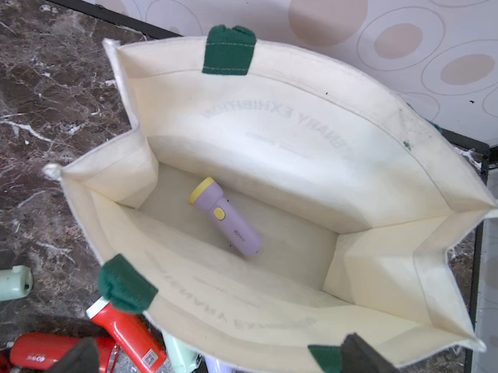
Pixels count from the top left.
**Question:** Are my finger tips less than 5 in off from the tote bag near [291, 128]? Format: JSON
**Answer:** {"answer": false}

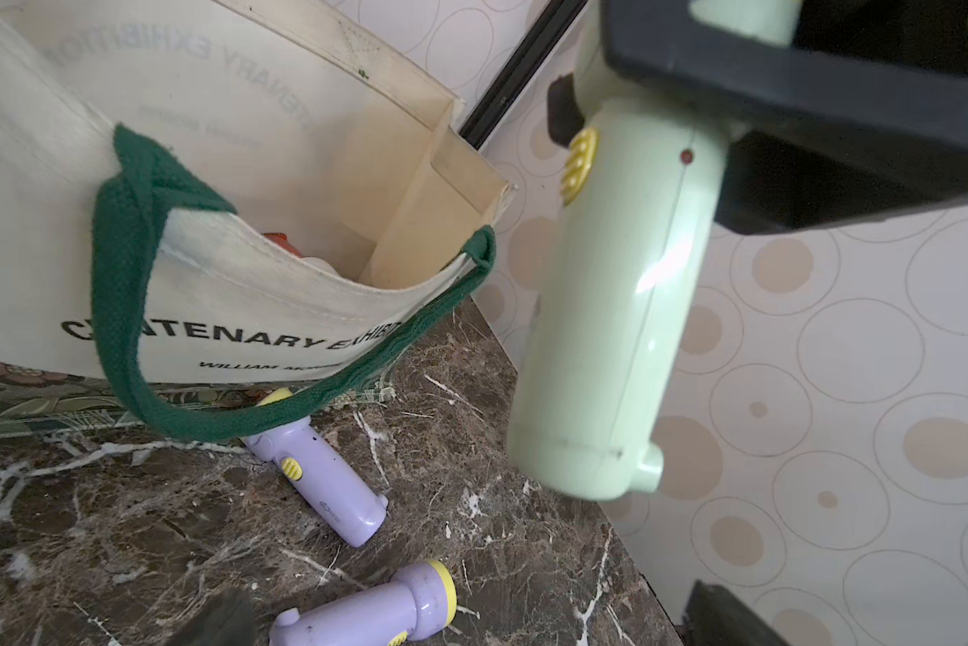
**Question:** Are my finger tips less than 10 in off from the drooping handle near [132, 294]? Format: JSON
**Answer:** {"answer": true}

